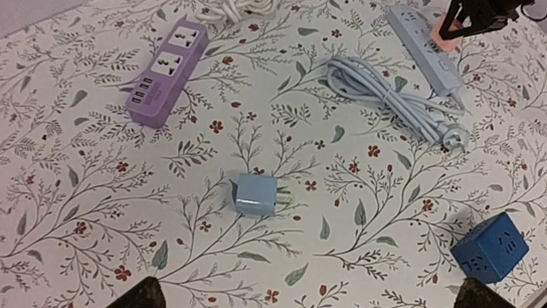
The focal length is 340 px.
### Turn the picture a full 360 degrees. Is the dark-blue cube socket at (x=492, y=248) now to the right or left of the purple power strip at (x=150, y=102)?
Right.

### Which side of the dark-blue cube socket at (x=492, y=248) is the inner side, facing the purple power strip at (x=150, y=102), in the image, right or left?
Left.

